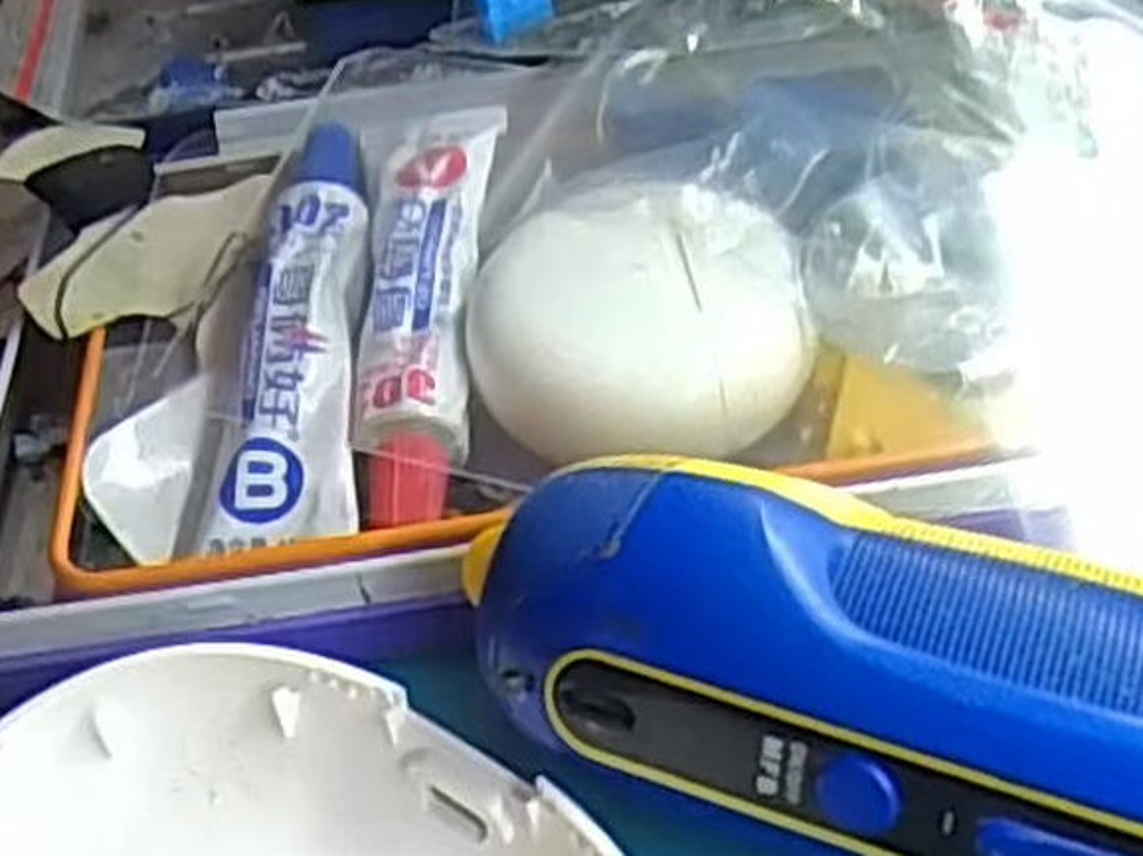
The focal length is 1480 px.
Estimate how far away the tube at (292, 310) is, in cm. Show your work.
Opposite edges: (311, 130), (295, 541)
Real size ≈ 5.9 cm
Size in the image = √((311 − 295)² + (541 − 130)²) = 411 px
Distance from the camera = focal length × real size / size in the image = 1480 × 5.9 / 411 = 21.2 cm
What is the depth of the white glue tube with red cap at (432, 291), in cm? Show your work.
Opposite edges: (445, 113), (398, 526)
Real size ≈ 6.0 cm
Size in the image = √((445 − 398)² + (526 − 113)²) = 416 px
Distance from the camera = focal length × real size / size in the image = 1480 × 6.0 / 416 = 21.3 cm
